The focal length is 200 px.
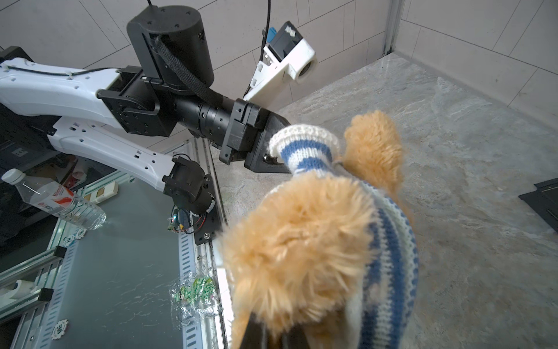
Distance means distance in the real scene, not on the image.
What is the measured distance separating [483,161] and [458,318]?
0.308 metres

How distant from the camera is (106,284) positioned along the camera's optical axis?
501 mm

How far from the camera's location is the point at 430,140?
1.531ft

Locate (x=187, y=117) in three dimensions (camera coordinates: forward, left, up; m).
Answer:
(0.247, 0.103, 0.083)

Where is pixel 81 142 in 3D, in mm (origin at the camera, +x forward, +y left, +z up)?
(342, 327, 75)

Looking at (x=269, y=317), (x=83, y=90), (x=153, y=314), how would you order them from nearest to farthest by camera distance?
(x=269, y=317) → (x=83, y=90) → (x=153, y=314)

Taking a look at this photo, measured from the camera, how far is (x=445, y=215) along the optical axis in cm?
37.6

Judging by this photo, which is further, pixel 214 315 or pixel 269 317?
pixel 214 315

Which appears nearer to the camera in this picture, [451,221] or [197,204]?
[451,221]

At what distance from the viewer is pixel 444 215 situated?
14.86 inches

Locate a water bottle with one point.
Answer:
(54, 202)

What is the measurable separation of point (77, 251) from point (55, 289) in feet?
0.324

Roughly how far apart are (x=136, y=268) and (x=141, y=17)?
51.6cm

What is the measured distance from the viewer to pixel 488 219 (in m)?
0.355

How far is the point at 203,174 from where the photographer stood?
46.5 cm

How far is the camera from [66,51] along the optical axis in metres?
0.484

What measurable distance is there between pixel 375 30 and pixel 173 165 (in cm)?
78.0

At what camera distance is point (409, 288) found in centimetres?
8.6
